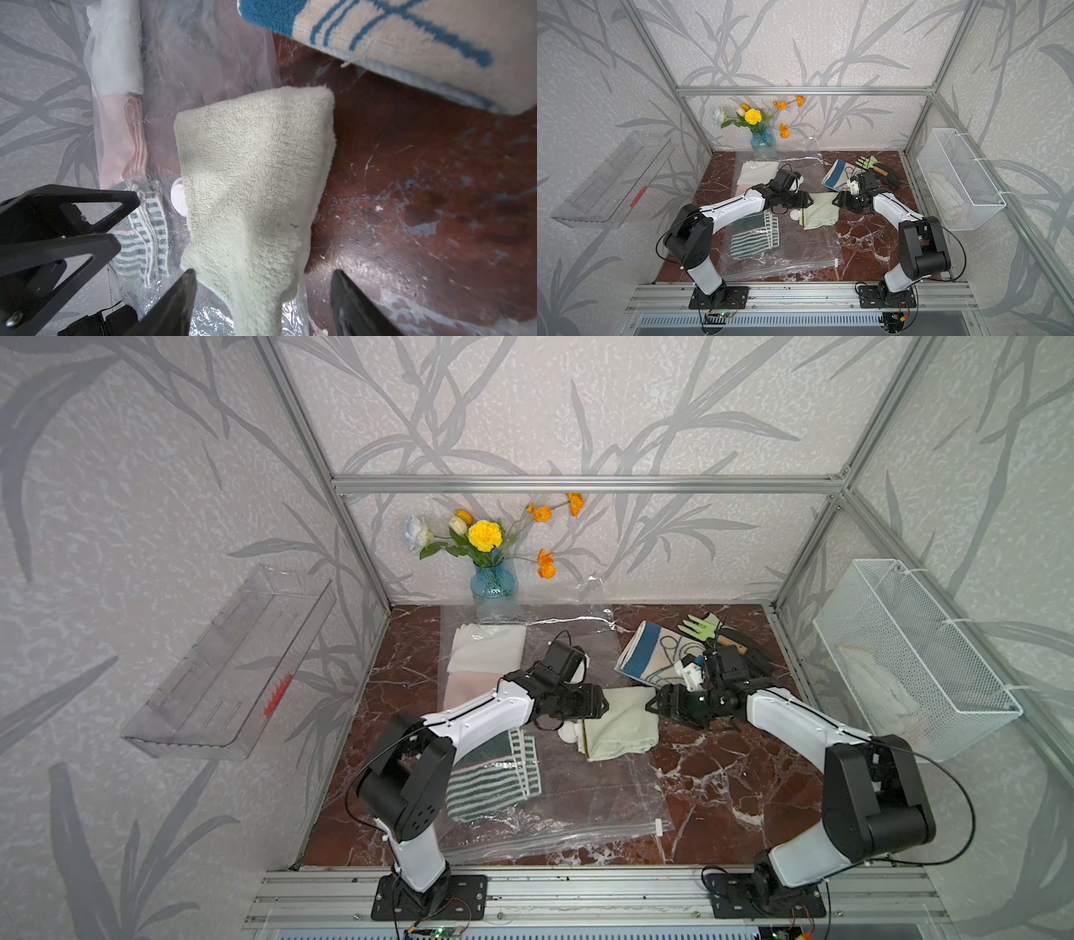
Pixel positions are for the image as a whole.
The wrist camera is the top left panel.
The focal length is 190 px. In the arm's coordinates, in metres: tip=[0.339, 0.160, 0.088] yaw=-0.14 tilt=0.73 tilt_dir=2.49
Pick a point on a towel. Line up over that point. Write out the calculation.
Towel: pixel (255, 162)
Spot straight below the gripper: (295, 249)
Gap right in the picture: about -0.042 m
Gap up in the picture: about 0.048 m
Picture right, in the arm's axes = (cos(yaw), sin(yaw)) = (cos(-0.14), sin(-0.14)) = (0.990, -0.140)
Picture up, in the arm's axes = (-sin(yaw), cos(yaw)) = (0.140, 0.990)
Move = gap right * picture right + gap up * picture up = -0.042 * (0.990, -0.140) + 0.048 * (0.140, 0.990) = (-0.035, 0.053) m
Target = tip + move = (0.339, 0.160) + (-0.035, 0.053) = (0.304, 0.213) m
Length of the move = sqrt((-0.035)^2 + 0.053^2) = 0.064 m
Lined up already (within 0.02 m)? 0.064 >= 0.02, so no
